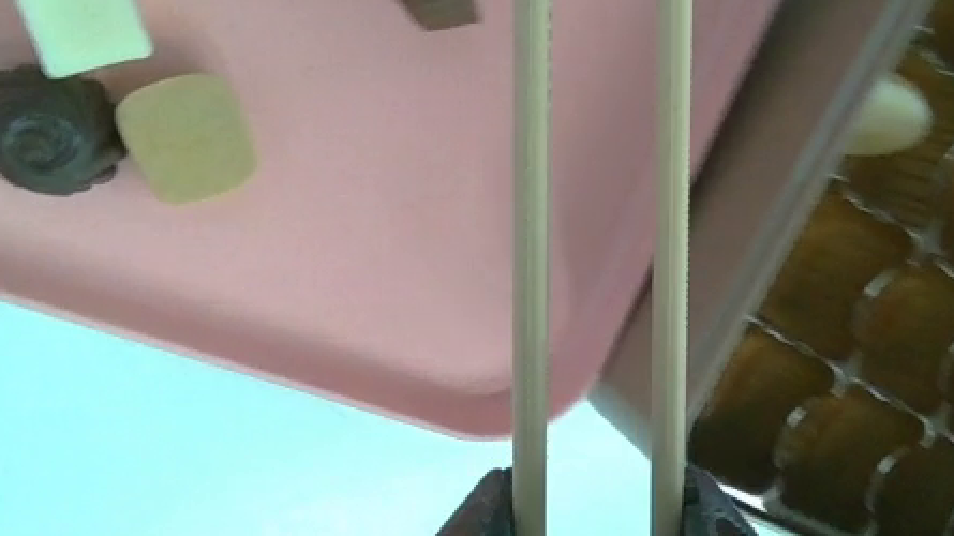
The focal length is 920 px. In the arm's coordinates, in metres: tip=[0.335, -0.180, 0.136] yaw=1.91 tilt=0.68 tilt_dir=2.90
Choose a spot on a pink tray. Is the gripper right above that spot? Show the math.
Pink tray: at (322, 281)
Spot straight below the gripper: (424, 310)
Error right in the picture: about -0.027 m
Error up in the picture: about 0.011 m
Picture right, in the arm's axes = (cos(yaw), sin(yaw)) = (cos(1.91), sin(1.91)) = (-0.333, 0.943)
Picture up, in the arm's axes = (-sin(yaw), cos(yaw)) = (-0.943, -0.333)
Move = error right * picture right + error up * picture up = -0.027 * (-0.333, 0.943) + 0.011 * (-0.943, -0.333) = (-0.001, -0.029) m
Target = tip + move = (0.335, -0.180) + (-0.001, -0.029) = (0.334, -0.209) m
Length of the move = sqrt((-0.001)^2 + (-0.029)^2) = 0.029 m
Lined up (within 0.02 m)? 0.029 >= 0.02, so no
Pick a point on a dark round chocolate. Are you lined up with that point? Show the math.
Dark round chocolate: at (46, 131)
Spot straight below the gripper: (424, 310)
Error right in the picture: about -0.081 m
Error up in the picture: about 0.052 m
Picture right, in the arm's axes = (cos(yaw), sin(yaw)) = (cos(1.91), sin(1.91)) = (-0.333, 0.943)
Picture up, in the arm's axes = (-sin(yaw), cos(yaw)) = (-0.943, -0.333)
Move = error right * picture right + error up * picture up = -0.081 * (-0.333, 0.943) + 0.052 * (-0.943, -0.333) = (-0.022, -0.094) m
Target = tip + move = (0.335, -0.180) + (-0.022, -0.094) = (0.313, -0.274) m
Length of the move = sqrt((-0.022)^2 + (-0.094)^2) = 0.097 m
Lined up (within 0.02 m)? 0.097 >= 0.02, so no
